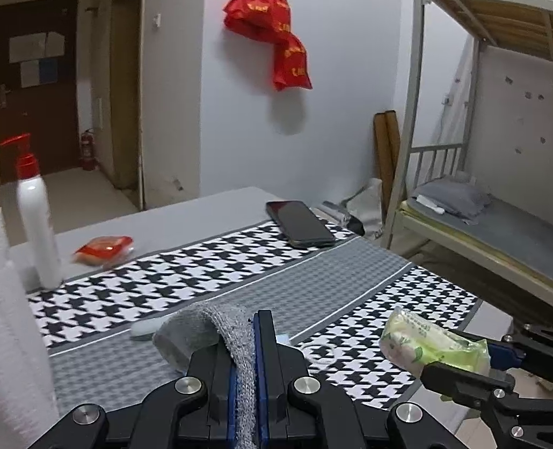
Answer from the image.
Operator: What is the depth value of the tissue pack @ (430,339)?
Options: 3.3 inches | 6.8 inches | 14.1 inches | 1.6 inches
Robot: 6.8 inches
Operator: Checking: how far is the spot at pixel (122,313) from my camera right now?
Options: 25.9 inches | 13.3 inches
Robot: 13.3 inches
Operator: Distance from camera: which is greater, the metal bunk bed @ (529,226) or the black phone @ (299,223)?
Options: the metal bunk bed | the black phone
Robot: the metal bunk bed
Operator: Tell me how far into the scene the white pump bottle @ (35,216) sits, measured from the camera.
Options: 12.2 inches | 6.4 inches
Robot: 12.2 inches
